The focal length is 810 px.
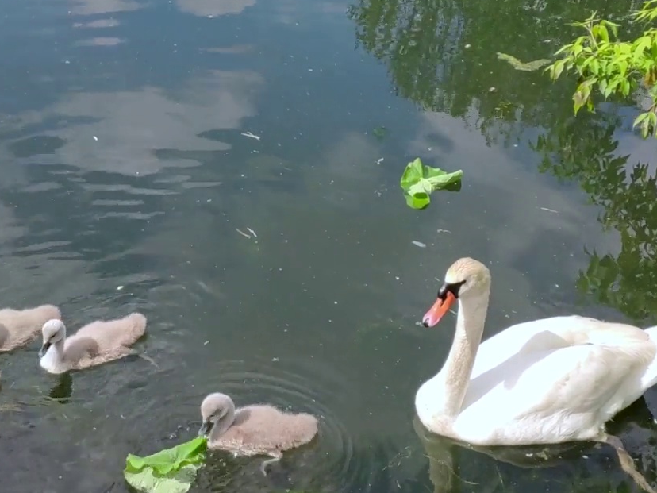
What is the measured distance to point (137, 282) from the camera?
5970mm

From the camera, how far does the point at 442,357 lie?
17.8ft

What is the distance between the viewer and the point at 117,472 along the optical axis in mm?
4576

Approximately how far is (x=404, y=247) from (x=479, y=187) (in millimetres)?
1162

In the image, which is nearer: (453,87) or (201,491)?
(201,491)

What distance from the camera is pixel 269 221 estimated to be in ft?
21.5

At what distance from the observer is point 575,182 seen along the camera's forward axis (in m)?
7.28

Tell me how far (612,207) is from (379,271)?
2319mm

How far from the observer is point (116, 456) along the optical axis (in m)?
4.68

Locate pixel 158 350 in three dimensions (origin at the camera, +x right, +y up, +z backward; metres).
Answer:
(-1.14, -0.70, -5.44)

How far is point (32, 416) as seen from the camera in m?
4.96

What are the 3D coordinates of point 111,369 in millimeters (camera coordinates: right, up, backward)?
(-1424, -807, -5313)

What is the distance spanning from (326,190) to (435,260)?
124 centimetres

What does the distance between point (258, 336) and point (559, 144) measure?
153 inches

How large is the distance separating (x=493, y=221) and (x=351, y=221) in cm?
118

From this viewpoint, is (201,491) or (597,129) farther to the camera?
(597,129)

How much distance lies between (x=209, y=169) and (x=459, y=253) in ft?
7.65

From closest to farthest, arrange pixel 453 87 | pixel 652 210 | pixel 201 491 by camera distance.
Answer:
pixel 201 491, pixel 652 210, pixel 453 87

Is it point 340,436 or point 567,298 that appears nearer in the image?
point 340,436

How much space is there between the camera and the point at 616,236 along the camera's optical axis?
6667 millimetres

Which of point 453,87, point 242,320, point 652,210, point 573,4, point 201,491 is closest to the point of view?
point 201,491

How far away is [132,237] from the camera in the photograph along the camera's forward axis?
6.34 m

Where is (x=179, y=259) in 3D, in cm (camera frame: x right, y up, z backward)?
(-113, -10, -617)
